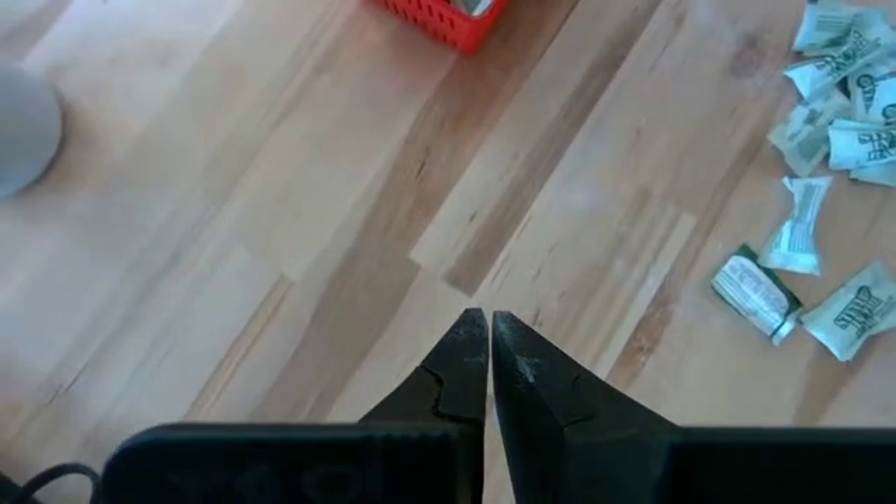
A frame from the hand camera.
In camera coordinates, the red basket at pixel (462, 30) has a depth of 25 centimeters.
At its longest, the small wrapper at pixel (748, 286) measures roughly 5 centimeters.
